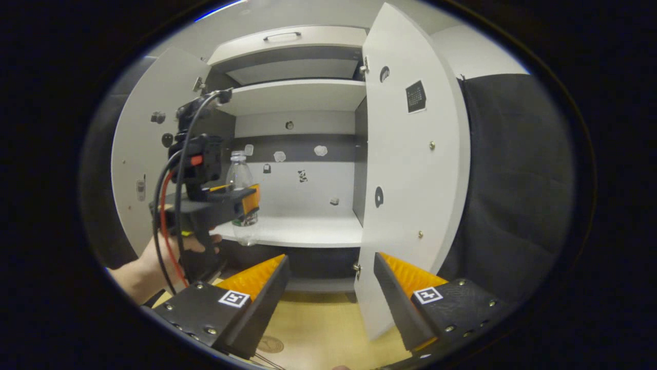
Q: distance from point (331, 241) to point (387, 71)?
[a] 0.711m
[b] 0.419m
A: [b]
Q: Work out how far point (371, 129) is from point (305, 288).
[a] 1.161m
[b] 2.438m
[c] 0.553m
[d] 5.119m
A: [c]
Q: Give me the depth of point (303, 253).
[a] 0.615m
[b] 0.318m
A: [a]
Q: Compute the depth of point (371, 129) in camera coordinates.
[a] 0.873m
[b] 0.182m
[c] 0.517m
[d] 0.306m
A: [d]
